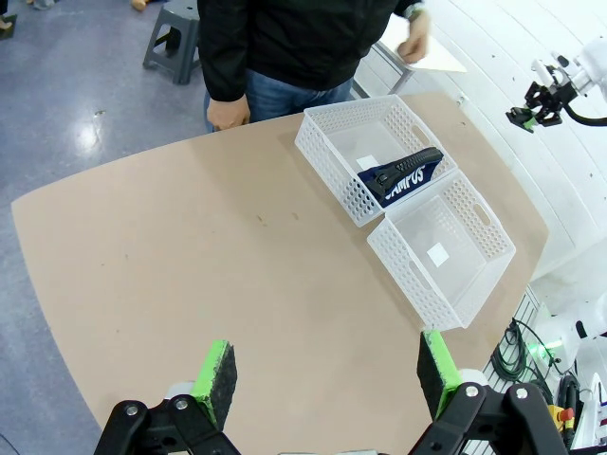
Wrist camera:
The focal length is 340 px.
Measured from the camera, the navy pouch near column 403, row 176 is 54.6 cm away.
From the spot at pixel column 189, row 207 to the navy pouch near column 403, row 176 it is 33.9 cm.
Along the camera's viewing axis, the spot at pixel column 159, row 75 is 174.5 cm out.
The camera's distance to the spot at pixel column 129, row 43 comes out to 177.2 cm.
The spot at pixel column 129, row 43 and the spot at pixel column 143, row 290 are 210.9 cm apart.
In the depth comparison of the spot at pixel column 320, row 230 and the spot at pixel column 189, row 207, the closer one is the spot at pixel column 189, row 207.
